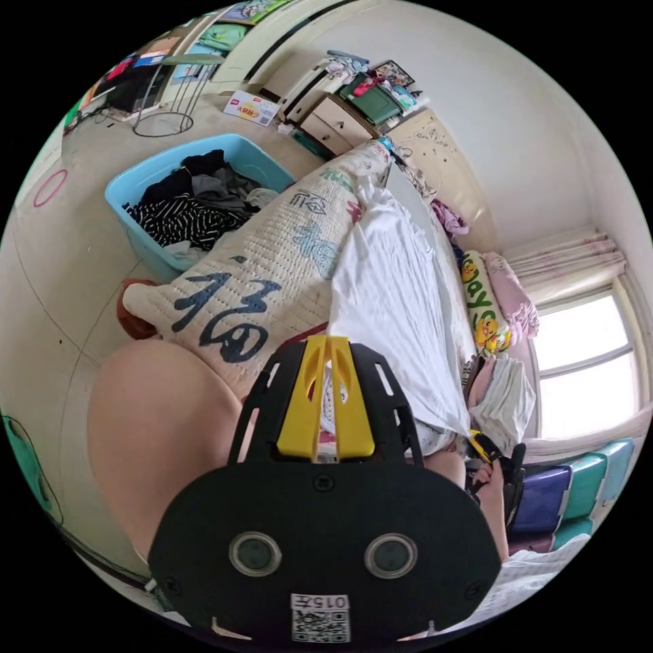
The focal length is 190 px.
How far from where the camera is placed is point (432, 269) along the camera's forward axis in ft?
2.023

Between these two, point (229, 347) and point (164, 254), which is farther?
point (164, 254)

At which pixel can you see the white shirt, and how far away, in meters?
(388,286), 0.332 meters

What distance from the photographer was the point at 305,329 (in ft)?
0.647

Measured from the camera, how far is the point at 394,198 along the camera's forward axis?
536 mm

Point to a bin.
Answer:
(136, 204)

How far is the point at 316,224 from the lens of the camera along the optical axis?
25.8 centimetres

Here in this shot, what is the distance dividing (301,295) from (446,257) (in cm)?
134.1

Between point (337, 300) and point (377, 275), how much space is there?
0.443 feet

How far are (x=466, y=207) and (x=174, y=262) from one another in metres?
2.586

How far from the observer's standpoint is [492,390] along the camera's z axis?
1.925 ft

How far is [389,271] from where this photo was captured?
0.352 m

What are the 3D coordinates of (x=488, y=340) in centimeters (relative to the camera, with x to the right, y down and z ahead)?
(125.9, 5.6, 118.7)

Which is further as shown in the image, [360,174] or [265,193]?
[265,193]

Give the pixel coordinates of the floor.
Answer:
[61, 272]

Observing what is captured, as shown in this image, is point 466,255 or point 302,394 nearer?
point 302,394

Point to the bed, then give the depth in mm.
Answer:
[272,286], 184 mm

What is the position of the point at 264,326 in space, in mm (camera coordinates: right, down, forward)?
(-59, -7, 170)

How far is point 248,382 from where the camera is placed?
16.4cm

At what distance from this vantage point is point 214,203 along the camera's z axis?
432 mm

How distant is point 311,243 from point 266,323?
133mm
